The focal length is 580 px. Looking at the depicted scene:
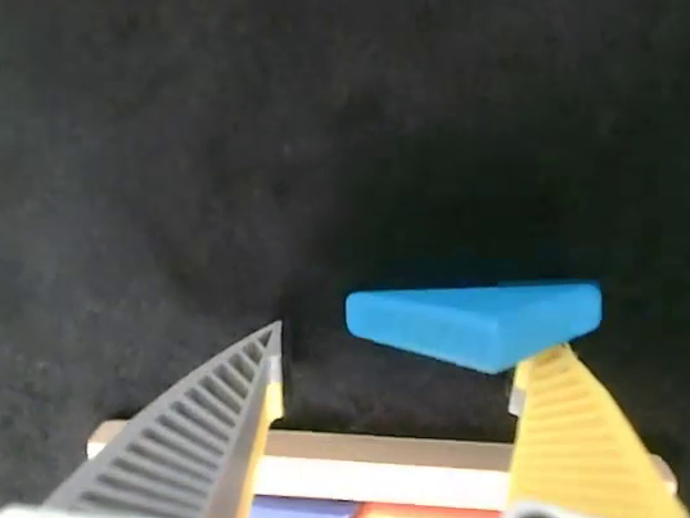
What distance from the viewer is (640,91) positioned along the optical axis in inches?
4.12

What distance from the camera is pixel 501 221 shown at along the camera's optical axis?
115mm

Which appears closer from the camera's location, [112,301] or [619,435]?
[619,435]

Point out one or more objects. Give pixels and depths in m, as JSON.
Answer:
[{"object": "blue triangle", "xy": [474, 315], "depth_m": 0.100}]

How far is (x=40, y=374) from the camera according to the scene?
13.6 centimetres

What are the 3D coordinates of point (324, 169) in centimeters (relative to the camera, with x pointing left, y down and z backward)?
(0.4, -1.8, -11.3)

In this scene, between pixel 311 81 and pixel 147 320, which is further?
pixel 147 320

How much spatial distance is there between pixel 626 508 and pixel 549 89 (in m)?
0.07

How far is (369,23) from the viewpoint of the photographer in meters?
0.10

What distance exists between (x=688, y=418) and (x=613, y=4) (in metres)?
0.09

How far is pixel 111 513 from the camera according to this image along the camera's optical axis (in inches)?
3.02

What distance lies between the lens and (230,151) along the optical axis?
0.11 metres

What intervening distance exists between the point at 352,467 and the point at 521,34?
0.09 meters

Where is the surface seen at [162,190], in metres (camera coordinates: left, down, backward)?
(0.037, -0.014, -0.118)

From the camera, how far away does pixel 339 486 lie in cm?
13.1

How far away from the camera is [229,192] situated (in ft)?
0.38
